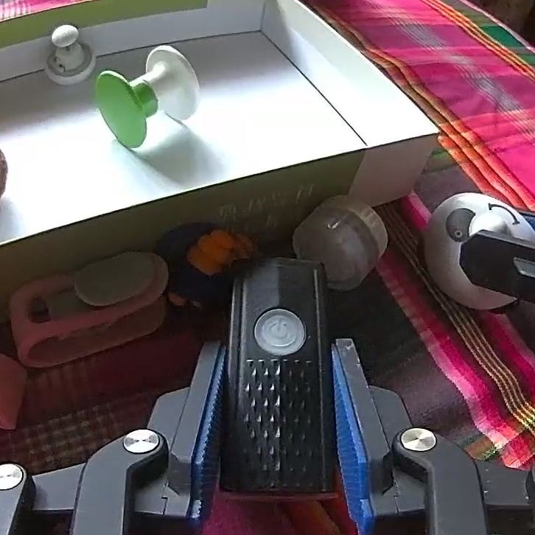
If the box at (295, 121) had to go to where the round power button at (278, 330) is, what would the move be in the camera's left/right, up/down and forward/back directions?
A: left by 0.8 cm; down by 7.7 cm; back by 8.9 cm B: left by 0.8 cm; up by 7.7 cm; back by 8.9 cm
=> A
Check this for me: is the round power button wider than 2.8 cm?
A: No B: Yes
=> A
